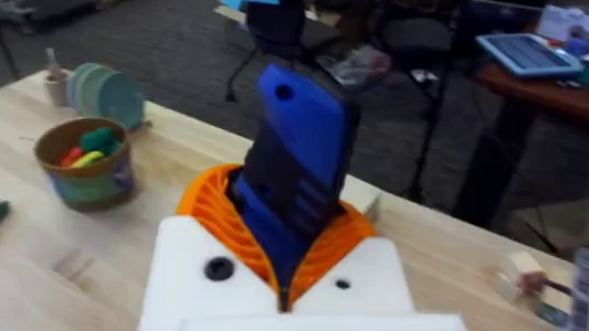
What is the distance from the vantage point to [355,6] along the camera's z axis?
2959 mm

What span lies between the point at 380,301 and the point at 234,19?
10.832 ft

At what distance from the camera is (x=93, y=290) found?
526 millimetres

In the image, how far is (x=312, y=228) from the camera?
17.3cm

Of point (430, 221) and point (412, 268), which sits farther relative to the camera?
point (430, 221)

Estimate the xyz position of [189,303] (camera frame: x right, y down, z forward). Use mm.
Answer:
(-33, 43, 124)

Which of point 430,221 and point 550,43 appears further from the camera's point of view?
point 550,43

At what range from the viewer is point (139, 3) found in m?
4.141

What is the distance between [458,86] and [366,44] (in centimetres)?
76.0

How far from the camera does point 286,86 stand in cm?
16.3

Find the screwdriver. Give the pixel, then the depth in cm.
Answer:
(297, 179), 16.9 cm

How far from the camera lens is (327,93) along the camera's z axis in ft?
0.526

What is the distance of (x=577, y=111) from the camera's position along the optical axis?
3.931 feet

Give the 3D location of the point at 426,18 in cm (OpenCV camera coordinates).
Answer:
(89.2, -100.6, 278.0)

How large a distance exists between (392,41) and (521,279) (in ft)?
6.641

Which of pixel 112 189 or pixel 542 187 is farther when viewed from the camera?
pixel 542 187

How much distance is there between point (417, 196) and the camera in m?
1.788

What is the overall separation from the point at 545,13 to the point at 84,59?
303.0cm
